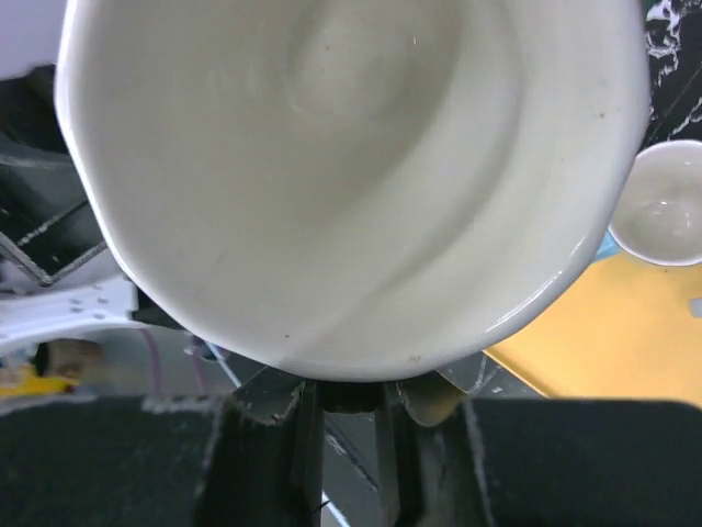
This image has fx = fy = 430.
Would you say the point at (246, 326) or the point at (281, 508) is farther from the camera?

Of the point at (246, 326) and the point at (281, 508), the one with the larger depth is the point at (246, 326).

Need the camera-distance difference: the point at (61, 366) minus the point at (234, 267). I need it in inches.

The difference in camera distance, the point at (61, 366) minus the point at (234, 267), is 24.3 inches.

Where along the depth axis is the point at (191, 275), counting from the camera? I need it in inches.

In camera coordinates, the point at (191, 275) has a depth of 3.4 inches.

Can you tell how far the point at (523, 304) is from the camera? I need it in inches.

The point at (523, 304) appears at a camera distance of 3.1 inches.

Say the depth of the point at (222, 289). I need it in inches.

The point at (222, 289) lies at roughly 3.5 inches from the camera.

distance from the point at (246, 326) to the point at (222, 289)? I need it in inches.

The estimated distance from the point at (222, 289) to the point at (246, 326) is 0.4 inches.

Length of the straight line joining the point at (281, 508) and the point at (191, 275)? I need it in inches.

The Euclidean distance from the point at (281, 508) to the point at (191, 275) measures 1.9 inches.

